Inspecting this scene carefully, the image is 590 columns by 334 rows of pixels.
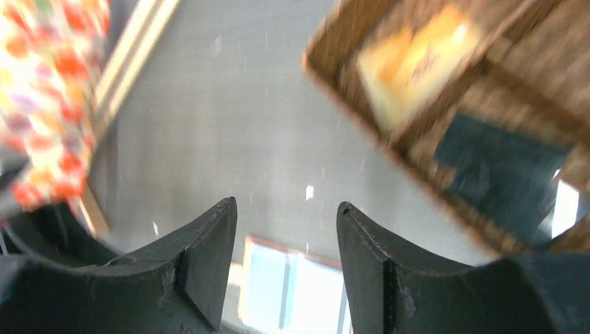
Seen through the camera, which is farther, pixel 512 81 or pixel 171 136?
pixel 171 136

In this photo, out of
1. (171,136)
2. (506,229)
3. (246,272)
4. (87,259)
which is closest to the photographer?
(506,229)

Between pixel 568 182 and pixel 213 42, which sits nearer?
pixel 568 182

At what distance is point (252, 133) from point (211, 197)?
10.9cm

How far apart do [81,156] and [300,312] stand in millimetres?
415

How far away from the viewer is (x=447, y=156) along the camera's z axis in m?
0.270

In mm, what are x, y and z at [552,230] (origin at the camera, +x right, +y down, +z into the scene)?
(204, 47, 232)

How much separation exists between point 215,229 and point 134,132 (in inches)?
18.26

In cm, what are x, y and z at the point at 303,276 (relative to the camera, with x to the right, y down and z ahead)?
(1.4, 12.0, 34.0)

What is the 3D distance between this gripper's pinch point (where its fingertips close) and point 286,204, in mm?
204

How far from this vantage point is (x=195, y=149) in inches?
16.87

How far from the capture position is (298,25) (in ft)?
1.135

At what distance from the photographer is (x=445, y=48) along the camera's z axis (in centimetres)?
26.9

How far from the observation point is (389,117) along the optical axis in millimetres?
293

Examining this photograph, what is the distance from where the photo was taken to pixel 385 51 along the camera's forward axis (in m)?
0.295

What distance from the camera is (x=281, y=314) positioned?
354 millimetres

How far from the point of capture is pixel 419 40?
0.916 feet

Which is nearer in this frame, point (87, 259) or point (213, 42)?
point (87, 259)

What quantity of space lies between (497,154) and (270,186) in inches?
9.05

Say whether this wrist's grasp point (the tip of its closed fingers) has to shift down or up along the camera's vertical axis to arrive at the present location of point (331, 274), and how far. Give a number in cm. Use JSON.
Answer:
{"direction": "down", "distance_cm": 9.4}

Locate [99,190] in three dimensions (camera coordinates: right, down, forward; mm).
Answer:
(-355, 36, 553)

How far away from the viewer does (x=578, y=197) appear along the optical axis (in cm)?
22.6

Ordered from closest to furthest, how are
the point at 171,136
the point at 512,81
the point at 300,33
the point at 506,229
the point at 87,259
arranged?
1. the point at 512,81
2. the point at 506,229
3. the point at 87,259
4. the point at 300,33
5. the point at 171,136

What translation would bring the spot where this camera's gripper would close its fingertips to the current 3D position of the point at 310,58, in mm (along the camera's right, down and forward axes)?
(20, -119, 118)

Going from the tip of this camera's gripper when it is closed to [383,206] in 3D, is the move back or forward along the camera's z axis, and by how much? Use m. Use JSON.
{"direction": "forward", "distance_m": 0.148}

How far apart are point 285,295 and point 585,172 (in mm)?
297

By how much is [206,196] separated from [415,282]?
1.274 feet
